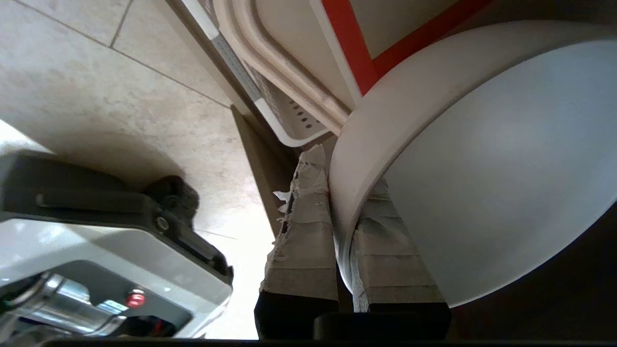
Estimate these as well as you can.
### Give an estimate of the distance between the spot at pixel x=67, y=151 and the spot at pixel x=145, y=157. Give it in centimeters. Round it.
~12 centimeters

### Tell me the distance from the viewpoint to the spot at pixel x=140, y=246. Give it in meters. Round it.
~0.45 meters

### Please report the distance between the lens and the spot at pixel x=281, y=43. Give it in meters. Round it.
~0.20 meters

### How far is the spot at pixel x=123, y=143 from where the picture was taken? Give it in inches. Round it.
~23 inches

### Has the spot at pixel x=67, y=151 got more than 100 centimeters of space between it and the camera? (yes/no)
no

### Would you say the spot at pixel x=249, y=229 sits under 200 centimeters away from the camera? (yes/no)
yes

